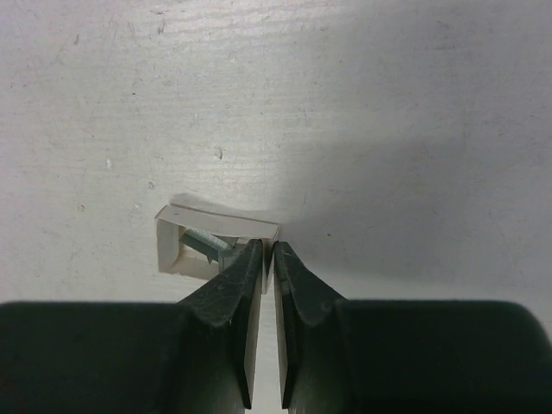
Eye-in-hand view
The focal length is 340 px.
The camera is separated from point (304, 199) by 14 cm.
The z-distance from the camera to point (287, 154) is 14 cm.
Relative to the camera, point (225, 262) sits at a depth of 15 cm.
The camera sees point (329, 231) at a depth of 15 cm.
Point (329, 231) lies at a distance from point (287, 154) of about 4 cm.
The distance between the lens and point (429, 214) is 14 cm.
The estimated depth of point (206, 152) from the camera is 14 cm.
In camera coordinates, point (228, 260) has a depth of 15 cm.
